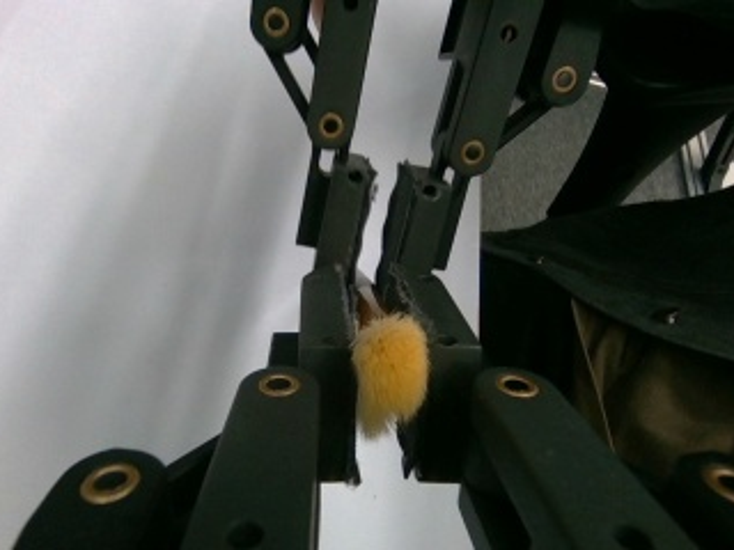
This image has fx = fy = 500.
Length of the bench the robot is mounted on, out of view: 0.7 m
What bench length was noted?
0.7 m
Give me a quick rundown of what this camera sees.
Black jointed gripper fingers come in from the top and bottom of the frame and meet near the middle, with a fuzzy yellow tuft between the lower pair. Behind them is a pale, smooth surface on the left, with dark fabric and a bit of grey floor on the right.
Measure the width of the yellow bristle tuft near (391,370) from the image.
1.0 centimetres
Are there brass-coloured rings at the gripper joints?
Yes, several.
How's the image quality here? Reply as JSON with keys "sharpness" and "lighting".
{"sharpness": "slightly soft", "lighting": "bright pale background on the left, dark on the right"}
Camera distance of the yellow bristle tuft near (391,370)?
7.3 centimetres
Need the yellow bristle tuft near (391,370)'s length.
1.5 centimetres
